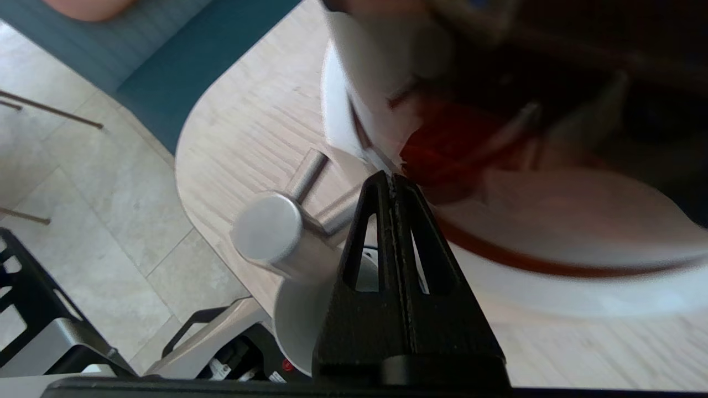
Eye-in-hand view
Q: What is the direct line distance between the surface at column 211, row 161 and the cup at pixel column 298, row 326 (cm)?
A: The distance is about 31.4 cm.
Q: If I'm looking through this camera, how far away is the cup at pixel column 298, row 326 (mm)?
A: Roughly 218 mm from the viewpoint.
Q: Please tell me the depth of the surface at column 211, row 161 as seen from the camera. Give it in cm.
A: Somewhere near 46.1 cm.
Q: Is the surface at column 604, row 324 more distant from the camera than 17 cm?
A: yes
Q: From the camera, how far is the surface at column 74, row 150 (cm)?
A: Estimated at 160.5 cm.
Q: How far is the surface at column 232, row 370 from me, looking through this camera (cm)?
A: Depth: 89.9 cm.
